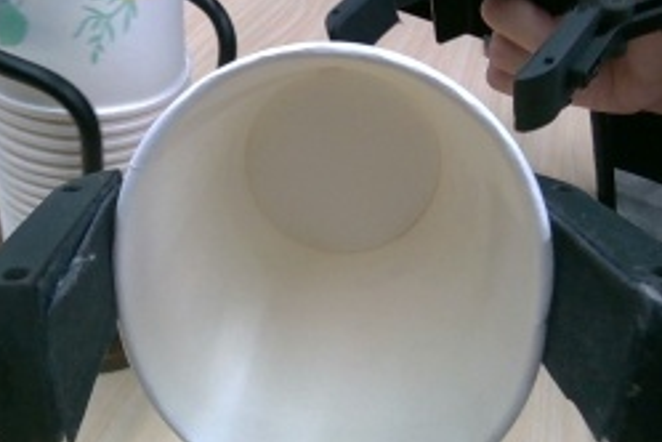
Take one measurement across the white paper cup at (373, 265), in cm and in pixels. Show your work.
Actual span ≈ 5.8 cm
Edges: (115, 260), (548, 270)
Span in the image = √((548 − 115)² + (270 − 260)²) = 433 px
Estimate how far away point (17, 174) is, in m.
0.191
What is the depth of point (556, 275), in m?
0.073
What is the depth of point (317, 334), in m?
0.102
